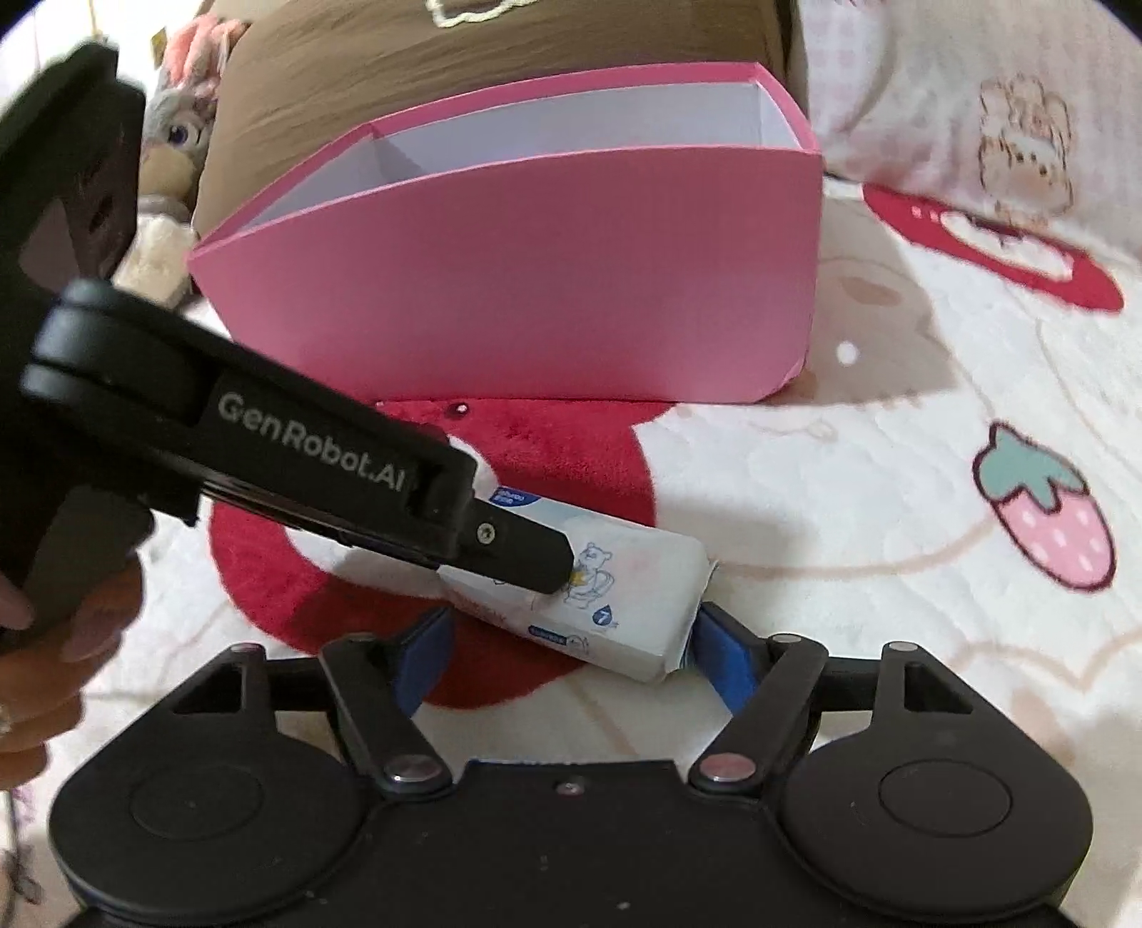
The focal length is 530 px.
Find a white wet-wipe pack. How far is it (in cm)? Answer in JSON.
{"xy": [629, 584], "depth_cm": 13.6}
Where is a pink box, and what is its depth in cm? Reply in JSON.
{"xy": [536, 285], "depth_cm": 18.4}
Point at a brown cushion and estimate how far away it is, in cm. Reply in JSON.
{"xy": [465, 64], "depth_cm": 30.9}
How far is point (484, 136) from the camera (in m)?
0.308
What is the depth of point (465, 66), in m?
0.310
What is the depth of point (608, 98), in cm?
27.2
